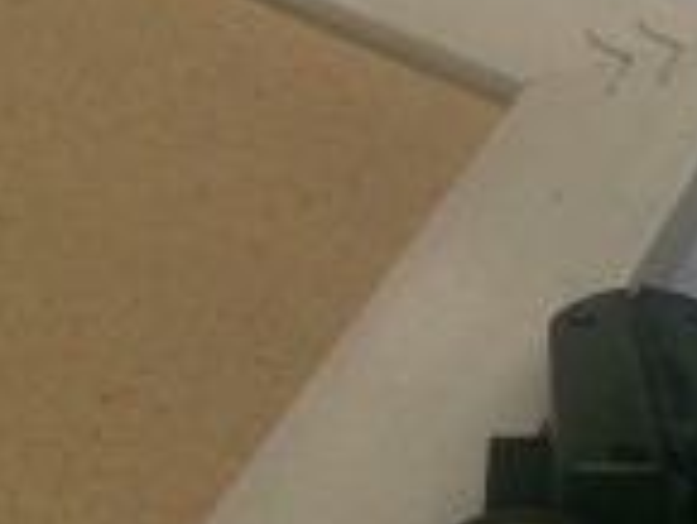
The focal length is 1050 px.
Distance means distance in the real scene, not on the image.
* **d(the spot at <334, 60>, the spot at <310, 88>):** 0.6 cm
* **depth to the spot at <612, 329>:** 9.3 cm
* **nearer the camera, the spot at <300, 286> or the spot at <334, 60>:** The spot at <300, 286>
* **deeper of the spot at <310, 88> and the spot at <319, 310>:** The spot at <310, 88>
